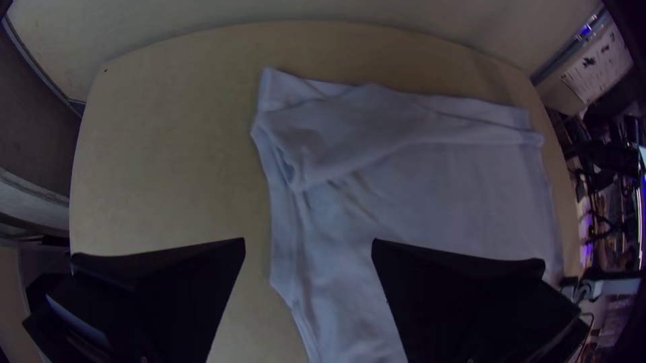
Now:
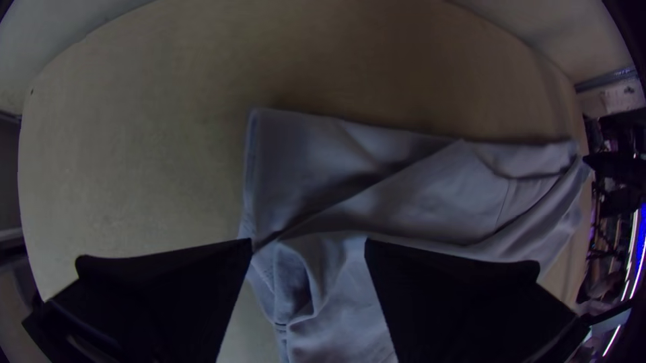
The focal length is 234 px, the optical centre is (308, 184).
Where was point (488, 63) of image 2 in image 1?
[411, 58]
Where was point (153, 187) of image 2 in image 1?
[206, 113]
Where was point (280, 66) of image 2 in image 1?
[276, 64]
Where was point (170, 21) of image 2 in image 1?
[216, 43]
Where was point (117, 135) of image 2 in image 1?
[185, 92]
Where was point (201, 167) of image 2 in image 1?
[235, 103]
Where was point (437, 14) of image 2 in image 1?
[370, 35]
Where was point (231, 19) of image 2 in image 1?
[250, 44]
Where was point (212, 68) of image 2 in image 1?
[242, 65]
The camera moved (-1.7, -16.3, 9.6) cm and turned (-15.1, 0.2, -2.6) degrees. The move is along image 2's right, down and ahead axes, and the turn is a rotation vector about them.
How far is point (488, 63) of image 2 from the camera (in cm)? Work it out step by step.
Same point in image 1: (411, 58)
Lens distortion: too large to triangulate
Depth by eye ≈ 19.0 cm
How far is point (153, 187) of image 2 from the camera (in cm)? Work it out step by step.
Same point in image 1: (206, 113)
Lens distortion: too large to triangulate
Depth by eye ≈ 13.4 cm
